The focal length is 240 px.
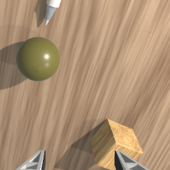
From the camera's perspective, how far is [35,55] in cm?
20.9

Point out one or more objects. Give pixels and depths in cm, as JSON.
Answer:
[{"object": "block", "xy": [114, 141], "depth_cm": 28.6}, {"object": "ball", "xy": [37, 59], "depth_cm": 20.9}]

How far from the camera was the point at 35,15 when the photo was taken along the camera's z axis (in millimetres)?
227

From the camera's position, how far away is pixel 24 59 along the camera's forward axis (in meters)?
0.21

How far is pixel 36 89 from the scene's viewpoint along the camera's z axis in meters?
0.28

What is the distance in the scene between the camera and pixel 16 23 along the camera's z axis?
0.750 ft
